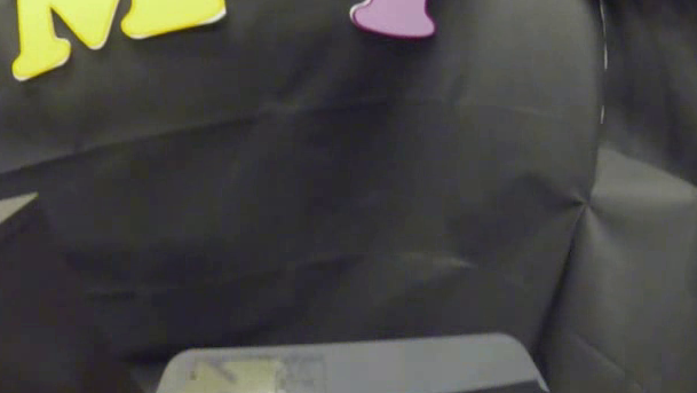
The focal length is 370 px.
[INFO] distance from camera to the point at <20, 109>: 10.9 inches.
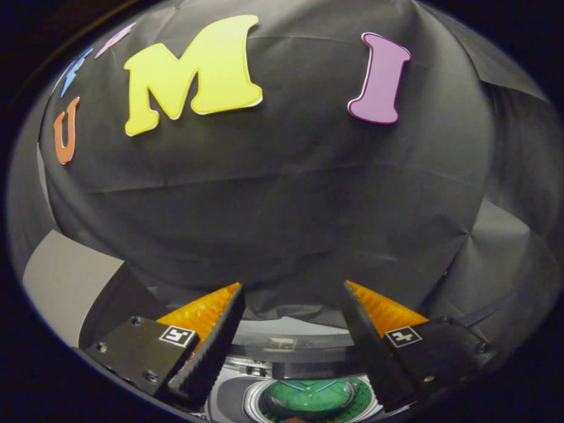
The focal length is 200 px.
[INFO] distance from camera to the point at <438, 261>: 17.3 inches.
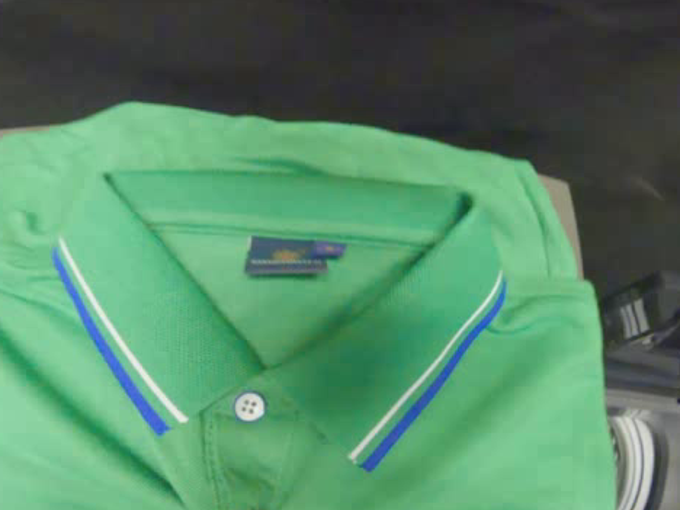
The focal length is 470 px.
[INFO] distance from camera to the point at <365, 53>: 20.0 inches.
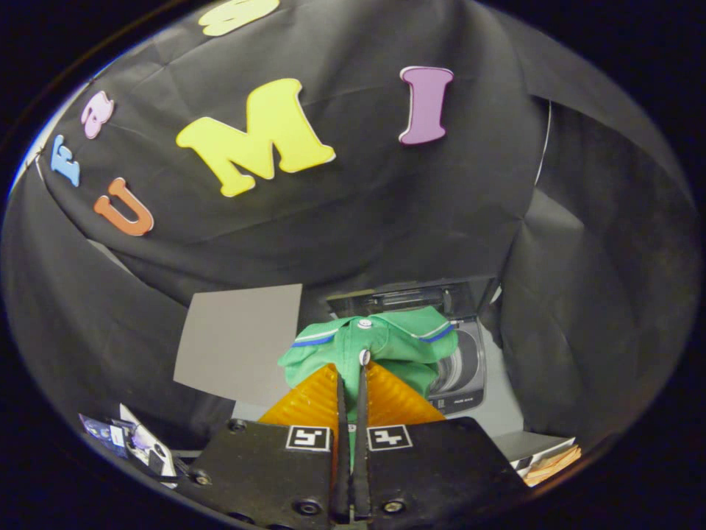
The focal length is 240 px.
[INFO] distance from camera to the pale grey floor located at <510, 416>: 27.1 inches.
